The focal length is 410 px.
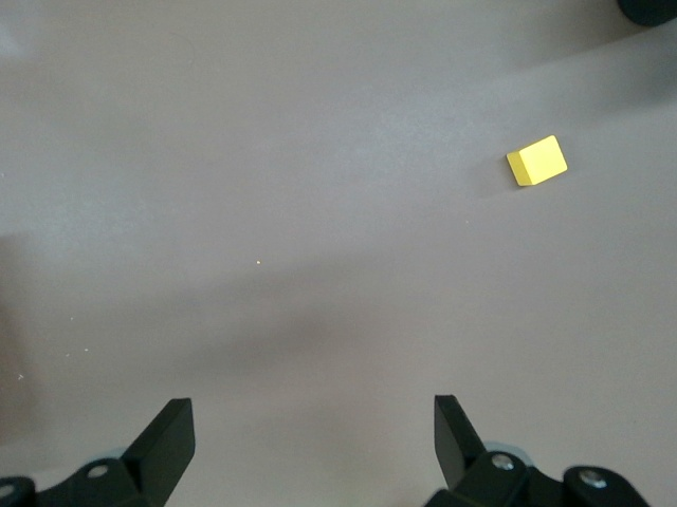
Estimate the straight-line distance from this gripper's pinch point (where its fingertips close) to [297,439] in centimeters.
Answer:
54.9

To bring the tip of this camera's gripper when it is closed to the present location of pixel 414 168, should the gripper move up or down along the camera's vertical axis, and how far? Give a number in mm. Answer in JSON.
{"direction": "up", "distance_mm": 184}

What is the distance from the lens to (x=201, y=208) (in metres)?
0.605

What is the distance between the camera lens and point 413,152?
0.582 meters

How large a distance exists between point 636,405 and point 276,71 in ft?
2.405

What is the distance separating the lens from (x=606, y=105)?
562 millimetres

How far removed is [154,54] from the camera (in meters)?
0.575

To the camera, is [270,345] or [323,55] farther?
[270,345]

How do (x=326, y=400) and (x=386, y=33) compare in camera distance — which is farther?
(x=326, y=400)

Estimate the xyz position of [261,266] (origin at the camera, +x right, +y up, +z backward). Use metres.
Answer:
(-0.119, -0.017, -0.615)

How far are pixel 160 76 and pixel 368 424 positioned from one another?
23.92 inches

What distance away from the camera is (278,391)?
2.112ft

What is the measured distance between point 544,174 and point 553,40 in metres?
0.189

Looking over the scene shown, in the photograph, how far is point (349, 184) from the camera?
592mm

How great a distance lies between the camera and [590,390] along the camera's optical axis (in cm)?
62.2

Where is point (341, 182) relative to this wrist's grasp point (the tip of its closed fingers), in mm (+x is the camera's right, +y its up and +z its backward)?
(11, 165, -428)

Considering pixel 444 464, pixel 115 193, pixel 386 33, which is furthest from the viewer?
pixel 115 193

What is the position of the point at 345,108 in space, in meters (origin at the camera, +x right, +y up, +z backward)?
(0.006, 0.207, -0.576)

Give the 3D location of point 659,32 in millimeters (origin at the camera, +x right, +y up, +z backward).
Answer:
(426, 299, -545)

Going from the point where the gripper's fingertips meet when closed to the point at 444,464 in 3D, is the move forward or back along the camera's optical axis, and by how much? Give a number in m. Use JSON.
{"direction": "back", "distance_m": 0.027}

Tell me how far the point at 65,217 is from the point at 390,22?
55.6 cm

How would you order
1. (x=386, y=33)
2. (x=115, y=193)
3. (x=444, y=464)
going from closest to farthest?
(x=444, y=464)
(x=386, y=33)
(x=115, y=193)

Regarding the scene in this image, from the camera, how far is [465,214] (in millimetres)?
592

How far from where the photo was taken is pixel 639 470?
2.094ft

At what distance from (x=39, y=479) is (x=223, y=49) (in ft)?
2.483

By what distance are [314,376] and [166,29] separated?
551 millimetres

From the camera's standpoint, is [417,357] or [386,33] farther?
[417,357]
